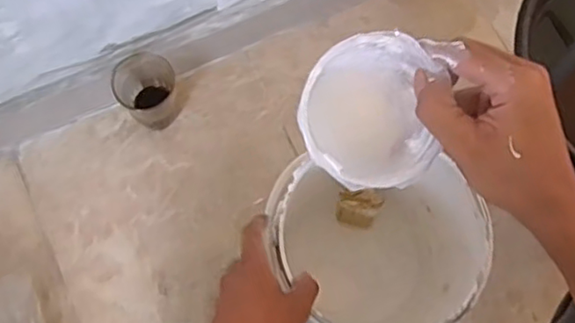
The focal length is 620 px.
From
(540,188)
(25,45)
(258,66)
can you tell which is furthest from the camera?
(258,66)

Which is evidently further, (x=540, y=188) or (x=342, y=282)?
(x=342, y=282)

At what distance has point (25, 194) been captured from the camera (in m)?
0.687

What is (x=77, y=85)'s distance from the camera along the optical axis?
2.199 feet

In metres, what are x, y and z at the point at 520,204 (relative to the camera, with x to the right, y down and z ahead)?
(0.136, 0.026, 0.366)

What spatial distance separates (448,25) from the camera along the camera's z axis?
0.806m

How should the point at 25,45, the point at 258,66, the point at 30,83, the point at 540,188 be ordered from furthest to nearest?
1. the point at 258,66
2. the point at 30,83
3. the point at 25,45
4. the point at 540,188

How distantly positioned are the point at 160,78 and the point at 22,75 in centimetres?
14.2

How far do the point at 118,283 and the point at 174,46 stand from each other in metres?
0.266

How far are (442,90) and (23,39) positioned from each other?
15.76 inches

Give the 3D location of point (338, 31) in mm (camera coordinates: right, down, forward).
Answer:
(64, -162, 769)

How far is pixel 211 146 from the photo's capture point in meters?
0.732

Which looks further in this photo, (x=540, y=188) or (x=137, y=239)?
(x=137, y=239)

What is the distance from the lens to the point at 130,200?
0.694 metres

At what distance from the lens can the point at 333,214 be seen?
692 mm

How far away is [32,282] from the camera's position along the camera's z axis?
66.1 cm

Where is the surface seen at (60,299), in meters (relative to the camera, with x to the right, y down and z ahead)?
(-0.244, 0.148, 0.660)

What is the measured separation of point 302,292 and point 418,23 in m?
0.447

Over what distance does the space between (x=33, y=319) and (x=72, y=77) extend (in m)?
0.254

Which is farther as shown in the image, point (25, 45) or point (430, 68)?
point (25, 45)

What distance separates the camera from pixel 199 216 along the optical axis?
0.695 metres

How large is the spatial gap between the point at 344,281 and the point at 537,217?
0.339 meters

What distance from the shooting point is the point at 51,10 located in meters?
0.545
